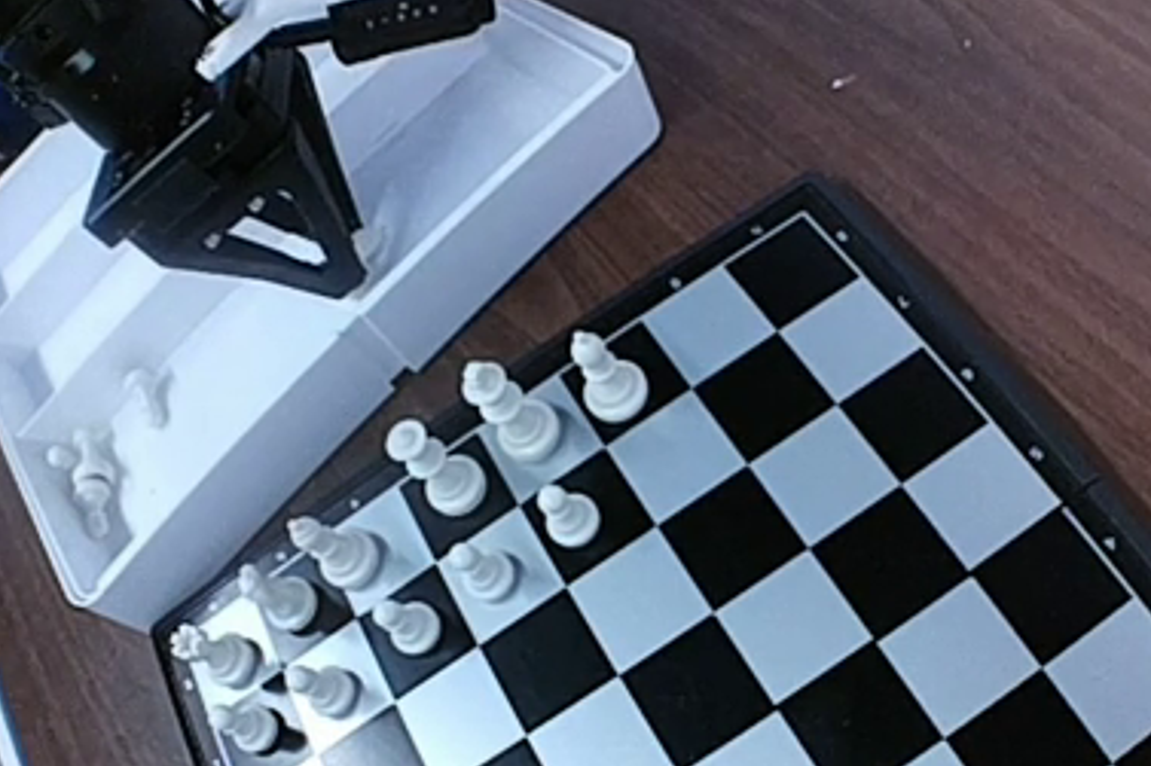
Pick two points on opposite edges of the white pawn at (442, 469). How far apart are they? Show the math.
Physical span ≈ 3.4 cm
Edge pixels: (406, 423), (472, 507)
Span in pixels = √((472 - 406)² + (507 - 423)²) = 107 px
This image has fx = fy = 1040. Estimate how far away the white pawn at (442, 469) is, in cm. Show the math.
Distance = focal length · physical span / span in pixels = 1040 · 3.4 / 107 = 33.0 cm
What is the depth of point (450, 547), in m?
0.31
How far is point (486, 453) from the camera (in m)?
0.32
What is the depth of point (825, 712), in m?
0.27
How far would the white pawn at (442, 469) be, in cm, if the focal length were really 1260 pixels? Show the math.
Distance = focal length · physical span / span in pixels = 1260 · 3.4 / 107 = 40.0 cm
